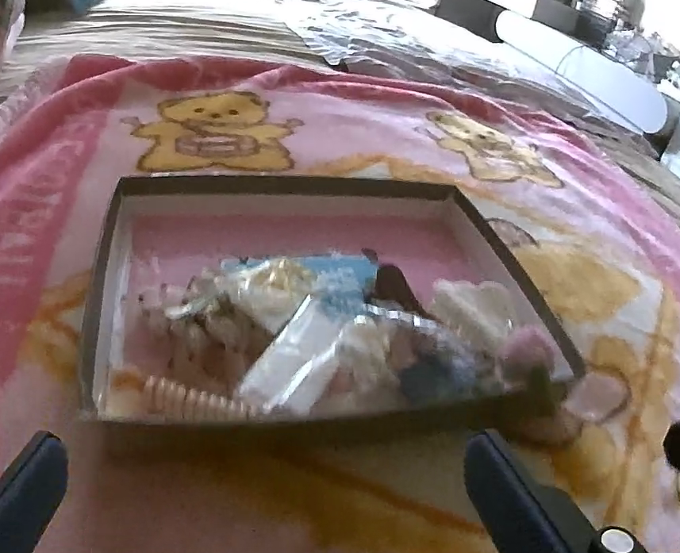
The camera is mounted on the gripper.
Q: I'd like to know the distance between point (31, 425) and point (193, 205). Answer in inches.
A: 9
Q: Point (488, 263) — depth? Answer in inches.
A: 16
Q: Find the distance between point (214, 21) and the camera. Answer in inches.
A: 39
